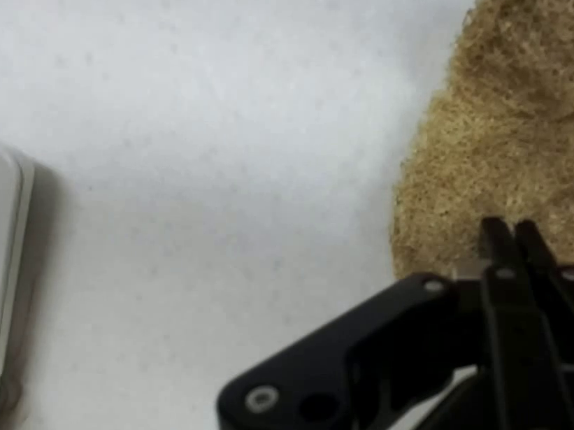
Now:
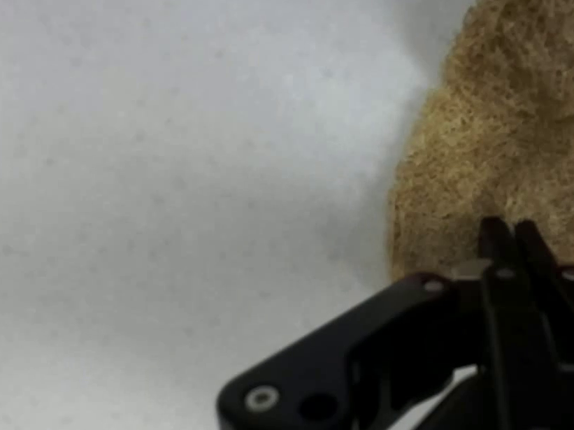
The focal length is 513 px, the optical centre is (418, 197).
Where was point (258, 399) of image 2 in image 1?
on the gripper
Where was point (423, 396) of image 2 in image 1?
on the gripper
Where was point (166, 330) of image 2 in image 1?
out of view
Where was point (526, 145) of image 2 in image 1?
moved
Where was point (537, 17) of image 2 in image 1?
moved
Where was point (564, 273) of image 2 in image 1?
on the gripper
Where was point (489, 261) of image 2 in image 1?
on the gripper
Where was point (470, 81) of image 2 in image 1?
moved
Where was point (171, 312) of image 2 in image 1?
out of view
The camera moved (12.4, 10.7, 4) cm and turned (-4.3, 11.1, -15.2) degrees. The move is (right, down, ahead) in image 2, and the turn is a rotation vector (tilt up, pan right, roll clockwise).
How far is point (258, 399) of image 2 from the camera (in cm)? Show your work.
Same point in image 1: it moves with the camera, so can't triangulate
Estimated depth ≈ 8.4 cm
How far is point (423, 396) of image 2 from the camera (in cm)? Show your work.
Same point in image 1: it moves with the camera, so can't triangulate
Estimated depth ≈ 11.8 cm
